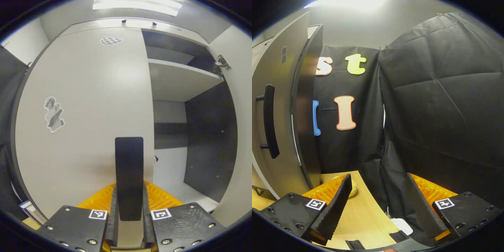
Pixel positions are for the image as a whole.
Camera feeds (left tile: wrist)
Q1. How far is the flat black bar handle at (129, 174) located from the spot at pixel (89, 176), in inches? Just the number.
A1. 3.0

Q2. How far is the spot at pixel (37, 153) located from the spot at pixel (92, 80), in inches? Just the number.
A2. 6.7

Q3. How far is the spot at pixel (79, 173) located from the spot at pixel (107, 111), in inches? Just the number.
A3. 4.5

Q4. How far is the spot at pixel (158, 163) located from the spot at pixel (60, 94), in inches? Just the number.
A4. 17.2

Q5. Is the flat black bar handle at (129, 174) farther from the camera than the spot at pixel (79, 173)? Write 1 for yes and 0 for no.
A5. 0

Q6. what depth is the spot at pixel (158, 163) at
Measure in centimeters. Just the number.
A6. 42.9

